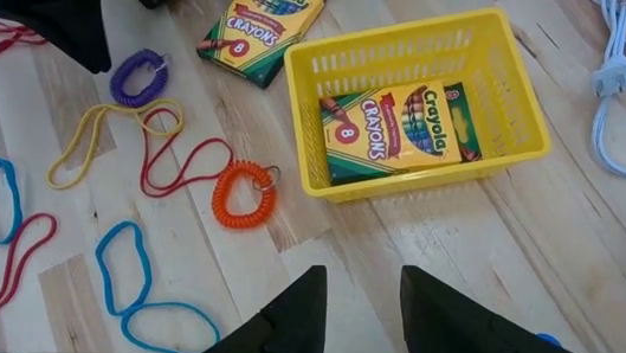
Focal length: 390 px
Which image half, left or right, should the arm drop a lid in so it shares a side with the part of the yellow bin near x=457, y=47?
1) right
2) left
1
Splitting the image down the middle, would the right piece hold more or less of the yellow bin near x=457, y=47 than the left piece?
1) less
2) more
2
